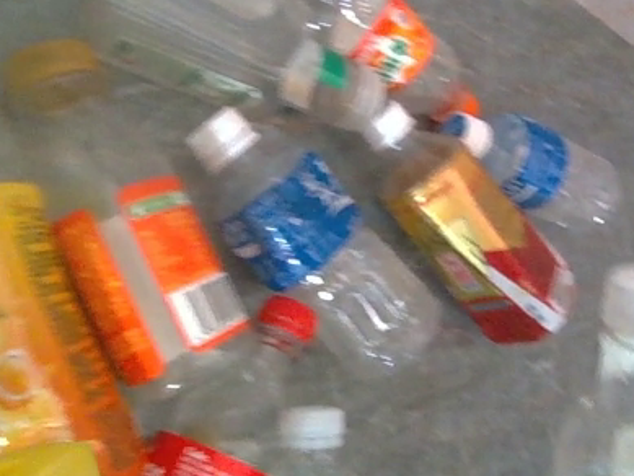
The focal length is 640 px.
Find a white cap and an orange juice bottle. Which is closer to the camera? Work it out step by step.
White cap: pixel (307, 426), depth ~ 31.4 cm
Orange juice bottle: pixel (10, 369), depth ~ 22.1 cm
Depths: 22.1 < 31.4
Answer: orange juice bottle
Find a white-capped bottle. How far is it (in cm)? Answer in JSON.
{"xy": [567, 186], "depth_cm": 47.3}
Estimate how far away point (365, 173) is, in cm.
42.2
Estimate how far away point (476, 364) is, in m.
0.455
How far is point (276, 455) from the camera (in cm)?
31.6
